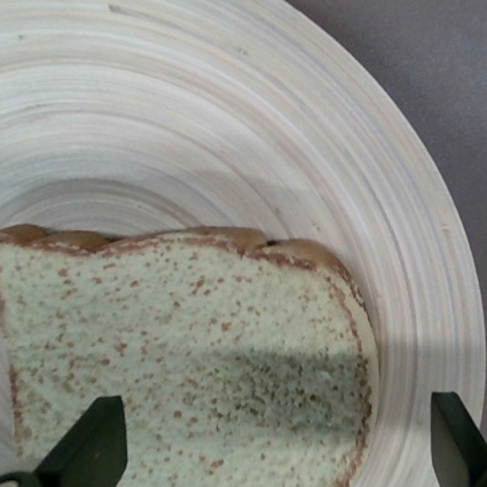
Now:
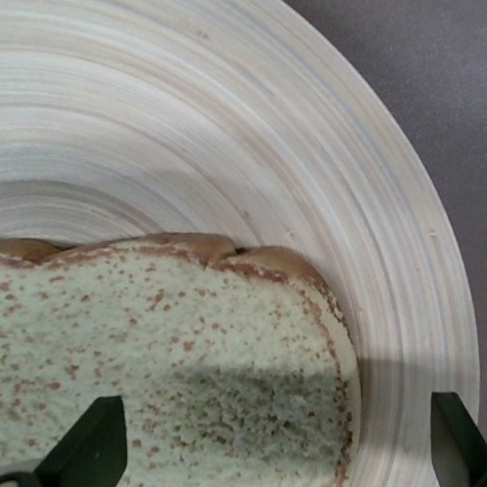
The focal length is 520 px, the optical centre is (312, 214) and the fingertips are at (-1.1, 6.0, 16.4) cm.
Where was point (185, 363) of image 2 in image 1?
[222, 342]
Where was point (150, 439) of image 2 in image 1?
[189, 410]
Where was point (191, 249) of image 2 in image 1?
[230, 240]
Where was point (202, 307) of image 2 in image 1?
[239, 291]
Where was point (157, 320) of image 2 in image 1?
[198, 303]
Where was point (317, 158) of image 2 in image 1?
[342, 160]
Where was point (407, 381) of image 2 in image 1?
[421, 361]
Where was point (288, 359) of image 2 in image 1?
[315, 338]
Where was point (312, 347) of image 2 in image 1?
[336, 327]
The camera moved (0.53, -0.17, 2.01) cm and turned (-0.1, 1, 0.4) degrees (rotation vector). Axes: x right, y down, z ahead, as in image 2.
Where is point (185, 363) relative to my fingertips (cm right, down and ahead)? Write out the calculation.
In image 1: (222, 342)
Lens distortion: small
Corrected for the turn = (222, 342) rotated by (0.1, -1, -0.4) degrees = (214, 342)
Shift in x = 214 - 185 = 29 px
Pixels from centre = 214 - 312 = -98 px
Depth = (focal length · move right - pixels from centre · move ahead) / shift = (520 · 0.53 - (-98) · 2.01) / 29 = (275.6 - (-196.98)) / 29 = 472.58 / 29 = 16.3 cm
Right of the camera = (x - centre x) · depth / focal length = (185 - 312) · 16.3 / 520 = -4.0 cm
Down from the camera = (y - centre y) · depth / focal length = (363 - 214) · 16.3 / 520 = 4.7 cm
Offset = (right, down, depth) - fingertips = (-4.0, 4.7, 16.3) - (-1.1, 6.0, 16.4) = (-2.9, -1.3, -0.1) cm
Is that point where the fingertips would close? maybe
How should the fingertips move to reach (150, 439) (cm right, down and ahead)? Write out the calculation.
In image 1: (189, 410)
Lens distortion: small
Corrected for the turn = (189, 410) rotated by (0.1, -1, -0.4) degrees = (181, 411)
Shift in x = 181 - 150 = 31 px
Pixels from centre = 181 - 312 = -131 px
Depth = (focal length · move right - pixels from centre · move ahead) / shift = (520 · 0.53 - (-131) · 2.01) / 31 = (275.6 - (-263.31)) / 31 = 538.91 / 31 = 17.4 cm
Right of the camera = (x - centre x) · depth / focal length = (150 - 312) · 17.4 / 520 = -5.4 cm
Down from the camera = (y - centre y) · depth / focal length = (439 - 214) · 17.4 / 520 = 7.5 cm
Offset = (right, down, depth) - fingertips = (-5.4, 7.5, 17.4) - (-1.1, 6.0, 16.4) = (-4.3, 1.5, 1.0) cm
Is that point where the fingertips would close? maybe
